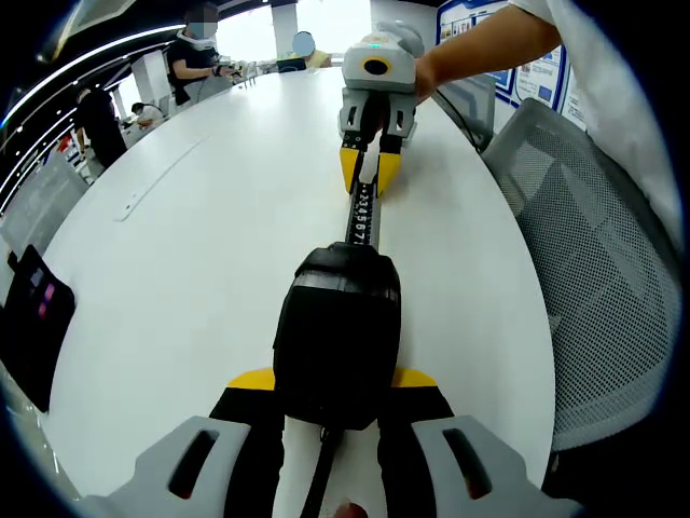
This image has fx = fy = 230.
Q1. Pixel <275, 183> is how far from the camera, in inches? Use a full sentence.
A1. The depth of pixel <275, 183> is 10.8 inches.

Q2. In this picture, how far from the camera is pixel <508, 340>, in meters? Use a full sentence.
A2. Pixel <508, 340> appears at a camera distance of 0.150 meters.

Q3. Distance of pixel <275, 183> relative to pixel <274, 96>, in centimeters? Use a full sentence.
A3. Taking depth into account, pixel <274, 96> and pixel <275, 183> are 64.4 centimeters apart.

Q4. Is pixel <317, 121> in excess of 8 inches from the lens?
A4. yes

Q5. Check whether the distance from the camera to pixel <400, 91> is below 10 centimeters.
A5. no

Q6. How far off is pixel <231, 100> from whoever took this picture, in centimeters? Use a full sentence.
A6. The distance between the lens and pixel <231, 100> is 71.7 centimeters.

